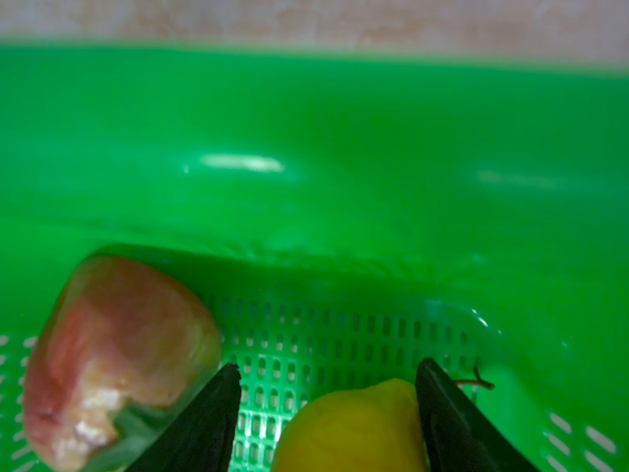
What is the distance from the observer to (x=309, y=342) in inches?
4.84

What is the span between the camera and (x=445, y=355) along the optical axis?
4.53 inches

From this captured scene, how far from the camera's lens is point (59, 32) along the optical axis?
0.432 ft

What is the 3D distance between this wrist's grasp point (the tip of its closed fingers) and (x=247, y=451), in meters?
0.063

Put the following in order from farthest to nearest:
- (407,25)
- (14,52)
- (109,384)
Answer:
(14,52), (407,25), (109,384)

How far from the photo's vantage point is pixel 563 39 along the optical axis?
104 mm

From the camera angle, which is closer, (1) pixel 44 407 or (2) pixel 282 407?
(1) pixel 44 407

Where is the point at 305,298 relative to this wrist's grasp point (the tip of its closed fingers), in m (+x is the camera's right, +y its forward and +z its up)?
(-0.008, 0.026, 0.020)

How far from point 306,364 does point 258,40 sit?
0.141 metres

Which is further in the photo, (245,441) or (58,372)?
(245,441)

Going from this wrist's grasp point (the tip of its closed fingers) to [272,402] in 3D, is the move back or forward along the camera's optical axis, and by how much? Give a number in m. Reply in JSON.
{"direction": "forward", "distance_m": 0.028}

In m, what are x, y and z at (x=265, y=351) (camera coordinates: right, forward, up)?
(-0.022, 0.125, -0.049)

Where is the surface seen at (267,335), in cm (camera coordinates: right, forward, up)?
(-2.1, 12.5, -4.2)

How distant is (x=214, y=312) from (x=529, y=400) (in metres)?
0.139

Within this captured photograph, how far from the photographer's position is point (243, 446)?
0.126 metres

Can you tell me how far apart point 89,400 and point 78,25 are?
15.7 cm

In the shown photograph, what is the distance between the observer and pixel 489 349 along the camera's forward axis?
112 mm

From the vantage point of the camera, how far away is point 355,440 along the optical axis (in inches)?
2.68

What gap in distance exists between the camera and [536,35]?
0.344 ft

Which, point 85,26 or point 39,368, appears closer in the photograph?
point 39,368

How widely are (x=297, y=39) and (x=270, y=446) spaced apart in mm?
173

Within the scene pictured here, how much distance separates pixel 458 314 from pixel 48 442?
0.494 ft

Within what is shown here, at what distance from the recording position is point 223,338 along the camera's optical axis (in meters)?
0.129

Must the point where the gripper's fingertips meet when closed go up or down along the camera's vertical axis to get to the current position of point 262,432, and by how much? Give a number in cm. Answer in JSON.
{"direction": "down", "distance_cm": 3.7}

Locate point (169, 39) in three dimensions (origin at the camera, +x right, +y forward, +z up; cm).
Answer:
(-6.8, 12.5, 8.7)

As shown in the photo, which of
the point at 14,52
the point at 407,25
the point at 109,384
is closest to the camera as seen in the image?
the point at 109,384

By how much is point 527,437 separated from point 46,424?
17.2 cm
